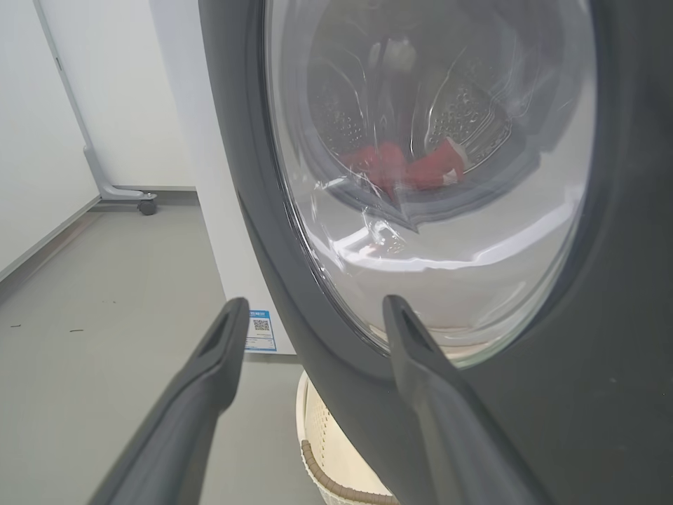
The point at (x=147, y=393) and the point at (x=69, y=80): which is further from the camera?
the point at (x=69, y=80)
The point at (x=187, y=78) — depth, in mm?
roughly 336 mm
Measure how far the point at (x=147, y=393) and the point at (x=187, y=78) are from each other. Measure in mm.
roughly 431 mm
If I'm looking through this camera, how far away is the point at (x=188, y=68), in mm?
roughly 332 mm
